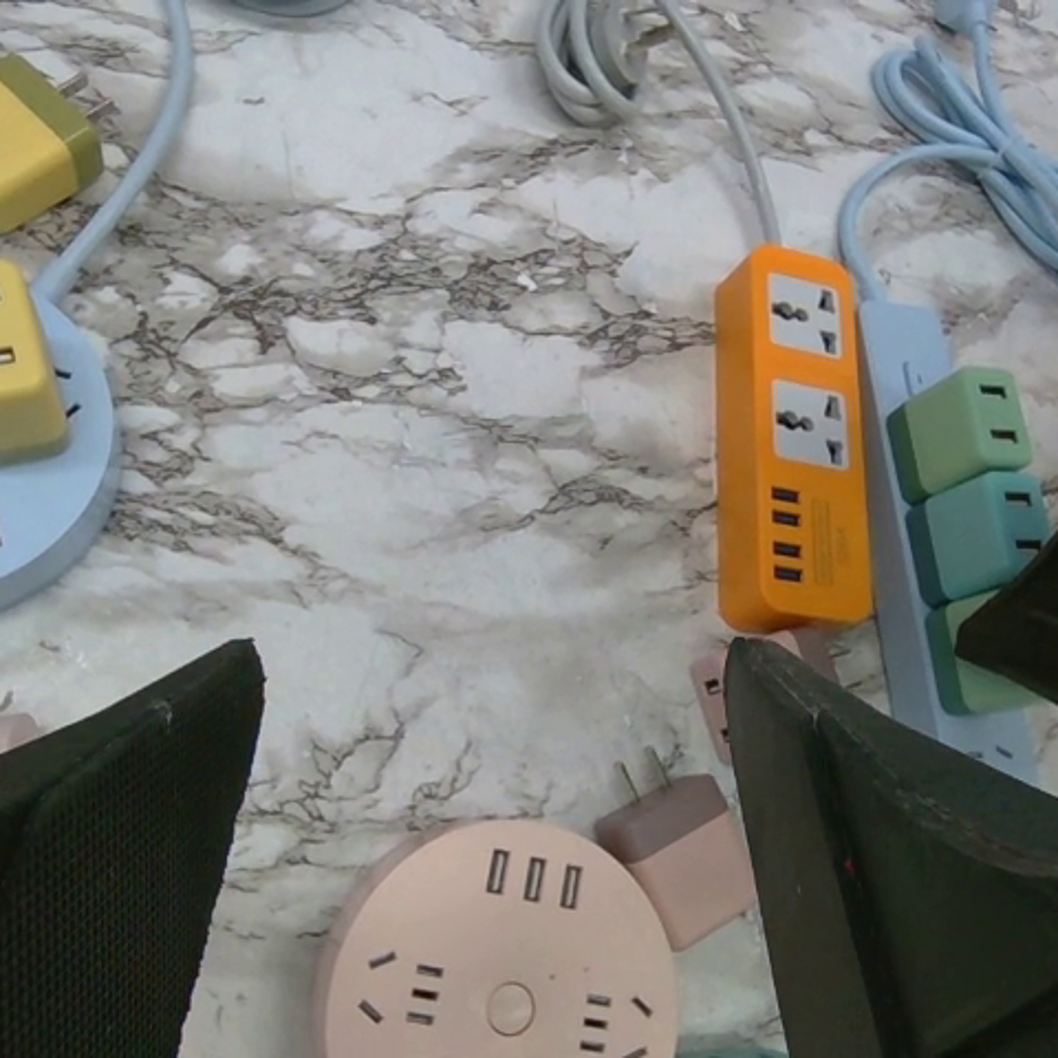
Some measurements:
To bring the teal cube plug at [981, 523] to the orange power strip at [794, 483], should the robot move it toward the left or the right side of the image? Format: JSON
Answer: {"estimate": "left"}
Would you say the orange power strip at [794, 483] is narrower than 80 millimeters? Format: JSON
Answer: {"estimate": true}
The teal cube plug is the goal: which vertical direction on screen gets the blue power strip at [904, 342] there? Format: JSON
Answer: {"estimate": "down"}
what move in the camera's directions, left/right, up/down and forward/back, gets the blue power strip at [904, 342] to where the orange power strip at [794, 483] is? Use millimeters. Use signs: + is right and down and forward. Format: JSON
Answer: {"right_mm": -59, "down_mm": 63, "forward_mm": -44}
